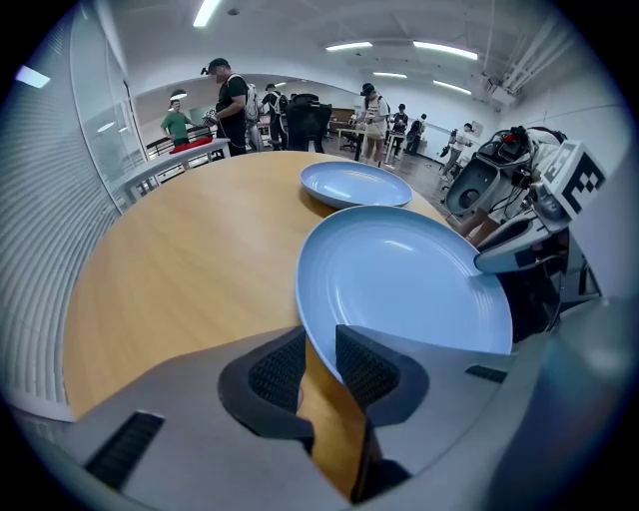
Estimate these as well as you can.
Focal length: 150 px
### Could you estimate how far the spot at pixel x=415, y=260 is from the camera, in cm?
It's 16.5 centimeters away.

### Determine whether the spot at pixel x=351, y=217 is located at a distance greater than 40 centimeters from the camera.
no

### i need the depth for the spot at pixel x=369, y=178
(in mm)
Somewhere near 390 millimeters.

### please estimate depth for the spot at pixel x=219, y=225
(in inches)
Roughly 10.3 inches.

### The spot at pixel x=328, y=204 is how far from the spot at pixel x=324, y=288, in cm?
It's about 19.6 centimeters.

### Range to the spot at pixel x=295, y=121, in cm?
Estimated at 117.6 centimeters.

